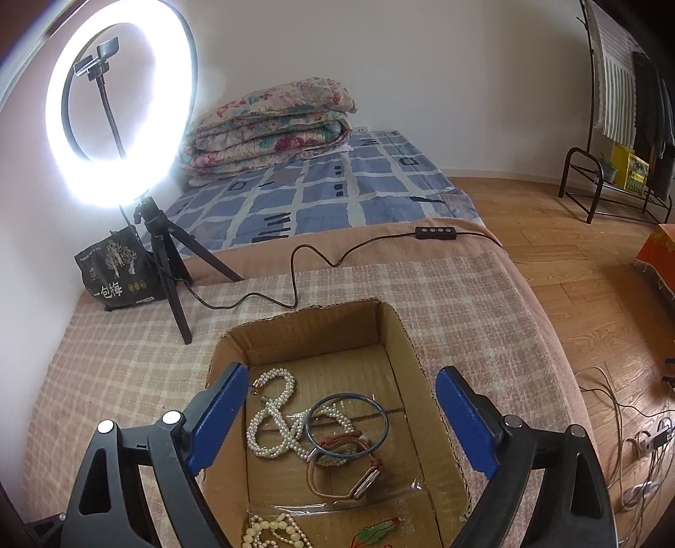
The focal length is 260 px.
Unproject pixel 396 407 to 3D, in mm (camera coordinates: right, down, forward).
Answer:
(53, 105, 220)

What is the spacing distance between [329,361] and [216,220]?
1.786ft

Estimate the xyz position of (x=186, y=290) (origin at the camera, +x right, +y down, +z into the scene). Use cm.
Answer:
(-26.9, -0.5, 40.1)

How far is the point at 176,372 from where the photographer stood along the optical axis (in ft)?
0.927

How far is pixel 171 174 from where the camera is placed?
0.865 meters

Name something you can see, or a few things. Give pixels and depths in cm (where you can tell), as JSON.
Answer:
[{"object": "black tripod", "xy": [169, 269], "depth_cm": 29.6}, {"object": "white pearl necklace", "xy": [270, 421]}, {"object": "cream bead necklace", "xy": [274, 533]}, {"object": "red-strapped watch", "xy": [346, 472], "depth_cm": 18.3}, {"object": "blue bangle", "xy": [346, 423]}, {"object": "folded quilt", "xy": [270, 126], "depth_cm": 79.9}]

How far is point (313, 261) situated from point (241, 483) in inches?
12.54

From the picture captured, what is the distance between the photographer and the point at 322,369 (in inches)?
10.22

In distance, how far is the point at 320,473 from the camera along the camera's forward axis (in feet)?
0.605

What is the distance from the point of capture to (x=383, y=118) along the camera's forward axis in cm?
116.9

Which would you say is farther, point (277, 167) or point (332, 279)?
point (277, 167)

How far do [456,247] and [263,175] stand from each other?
745 millimetres

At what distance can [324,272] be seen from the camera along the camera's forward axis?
375 mm

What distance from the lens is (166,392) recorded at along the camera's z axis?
26.2cm

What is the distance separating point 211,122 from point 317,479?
107.4 cm

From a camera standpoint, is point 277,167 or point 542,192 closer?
point 277,167

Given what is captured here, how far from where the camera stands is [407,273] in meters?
0.349

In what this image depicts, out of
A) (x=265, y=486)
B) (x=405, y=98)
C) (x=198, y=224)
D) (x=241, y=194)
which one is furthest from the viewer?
(x=405, y=98)
